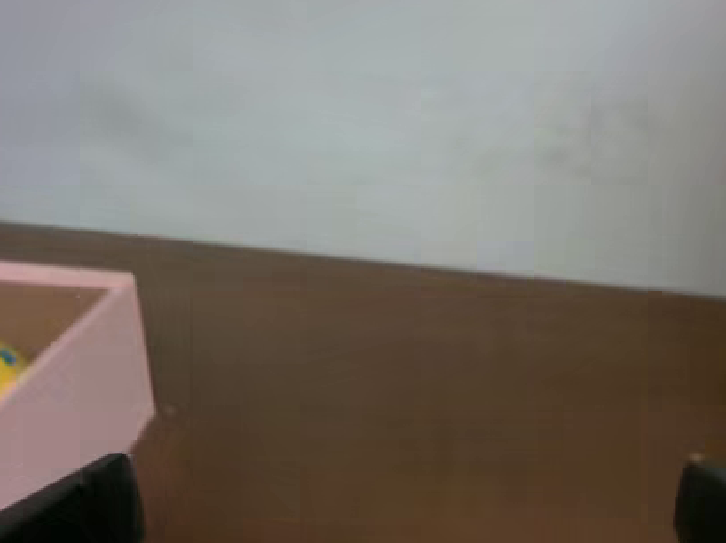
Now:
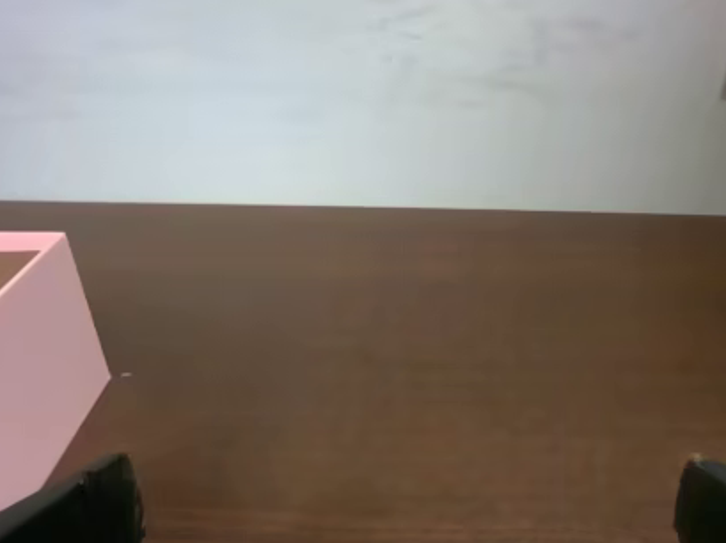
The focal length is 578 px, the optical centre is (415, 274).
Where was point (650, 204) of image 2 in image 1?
[690, 285]
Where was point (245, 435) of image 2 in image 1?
[280, 485]
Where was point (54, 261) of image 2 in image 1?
[121, 301]
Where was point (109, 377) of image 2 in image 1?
[153, 412]
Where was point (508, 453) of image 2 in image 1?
[537, 530]
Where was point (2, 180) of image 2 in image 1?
[70, 210]
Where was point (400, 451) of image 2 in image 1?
[429, 517]
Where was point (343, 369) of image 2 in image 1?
[378, 427]
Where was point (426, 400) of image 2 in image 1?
[458, 466]
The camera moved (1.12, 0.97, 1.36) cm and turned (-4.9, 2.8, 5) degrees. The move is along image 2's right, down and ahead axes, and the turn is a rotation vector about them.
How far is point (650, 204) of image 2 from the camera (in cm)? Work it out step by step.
Same point in image 1: (690, 285)
Lens distortion: small
Corrected for the turn = (690, 285) rotated by (4.9, -2.8, -5) degrees = (655, 213)
Parallax in y = 213 − 204 = 9 px, too small to triangulate
Depth ≈ 63.2 cm
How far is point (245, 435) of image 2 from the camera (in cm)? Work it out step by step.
Same point in image 1: (280, 485)
Lens distortion: small
Corrected for the turn = (280, 485) rotated by (4.9, -2.8, -5) degrees = (271, 445)
Parallax in x = 271 − 245 = 26 px
Pixels from centre = 271 − 415 = -144 px
Depth = (focal length × move right − pixels from centre × move ahead) / parallax = (578 × 1.12 − (-144) × 1.36) / 26 = (647.36 − (-195.84)) / 26 = 843.2 / 26 = 32.4 cm
